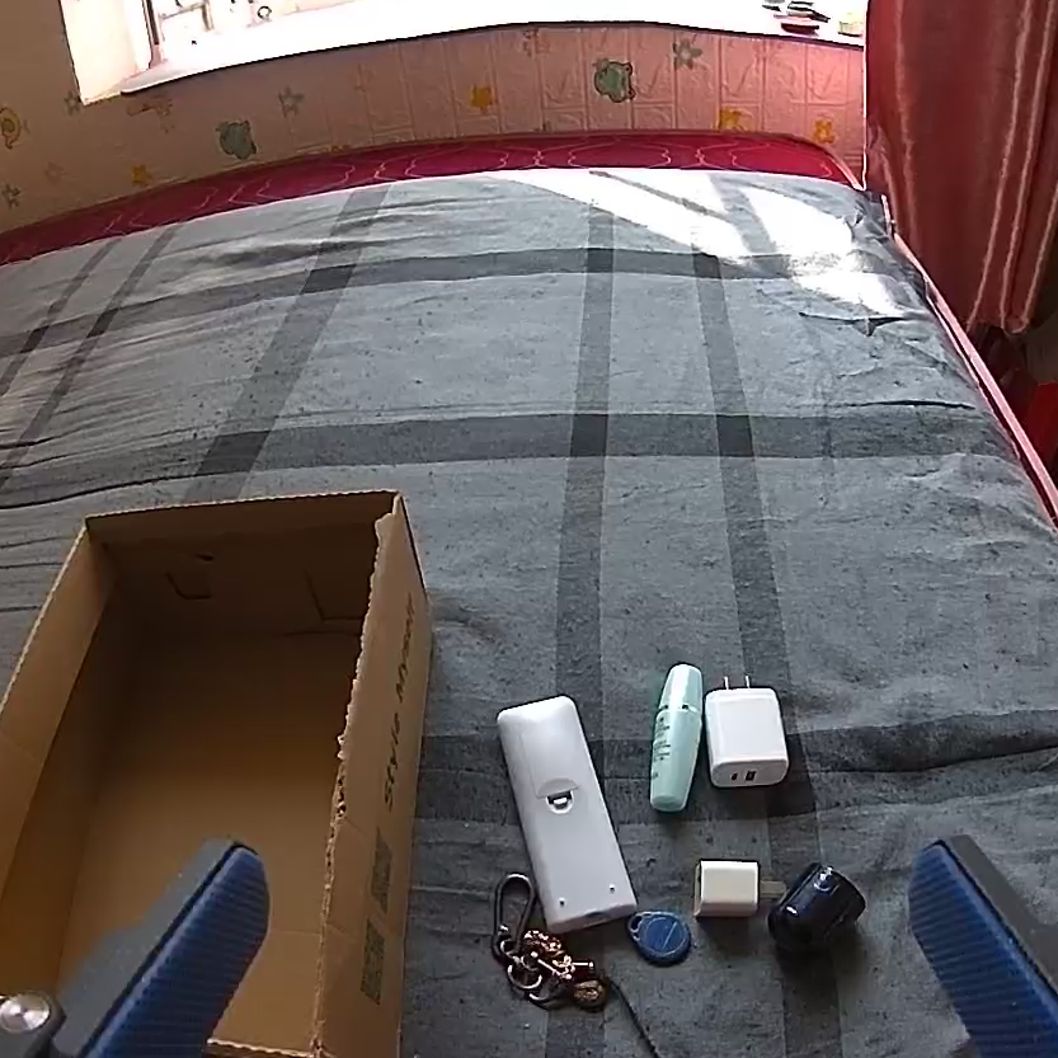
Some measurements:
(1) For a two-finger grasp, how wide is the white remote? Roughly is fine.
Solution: roughly 5 cm
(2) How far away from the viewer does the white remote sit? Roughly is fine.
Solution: roughly 39 cm
